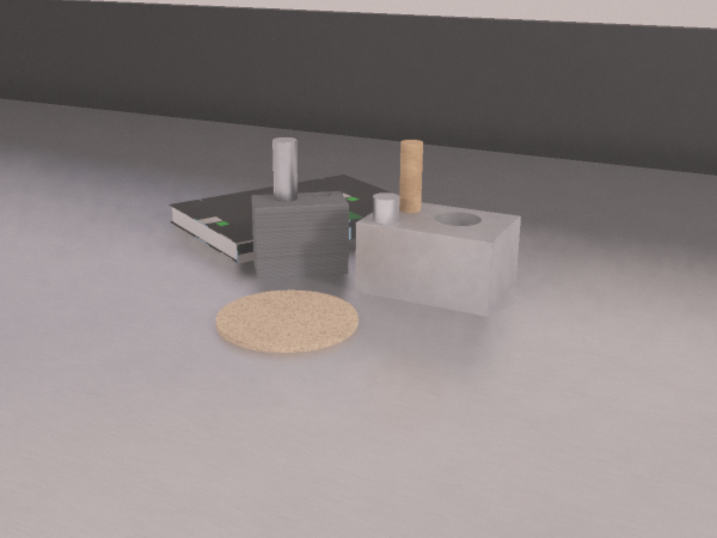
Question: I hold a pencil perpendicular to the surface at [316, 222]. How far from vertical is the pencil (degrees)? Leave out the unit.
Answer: 90

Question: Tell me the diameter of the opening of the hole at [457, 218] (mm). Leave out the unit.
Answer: 35

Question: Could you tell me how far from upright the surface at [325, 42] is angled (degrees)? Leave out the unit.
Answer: 0

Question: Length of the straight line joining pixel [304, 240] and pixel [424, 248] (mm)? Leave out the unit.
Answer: 106

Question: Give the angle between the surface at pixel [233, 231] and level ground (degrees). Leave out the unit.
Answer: 1

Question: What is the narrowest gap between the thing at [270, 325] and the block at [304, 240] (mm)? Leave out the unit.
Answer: 37

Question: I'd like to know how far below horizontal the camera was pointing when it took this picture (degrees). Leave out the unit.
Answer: 21

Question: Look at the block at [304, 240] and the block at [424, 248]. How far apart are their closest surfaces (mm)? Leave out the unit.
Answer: 22

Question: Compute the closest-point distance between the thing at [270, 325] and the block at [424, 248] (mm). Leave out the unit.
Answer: 25

